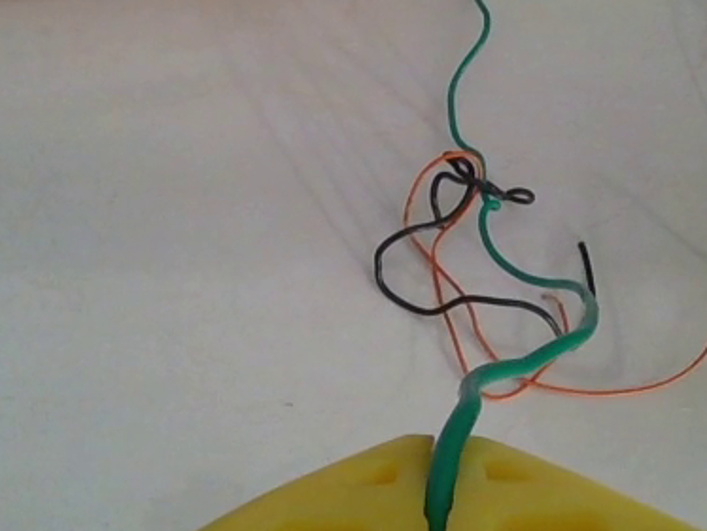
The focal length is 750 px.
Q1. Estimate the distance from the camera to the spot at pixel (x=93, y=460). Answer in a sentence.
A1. It's 267 mm away.

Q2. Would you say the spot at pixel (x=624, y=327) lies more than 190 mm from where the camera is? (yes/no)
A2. yes

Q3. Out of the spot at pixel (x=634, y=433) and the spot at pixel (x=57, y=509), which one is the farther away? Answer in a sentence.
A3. I'd go with the spot at pixel (x=634, y=433).

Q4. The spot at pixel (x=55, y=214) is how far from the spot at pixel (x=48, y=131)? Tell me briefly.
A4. About 35 mm apart.

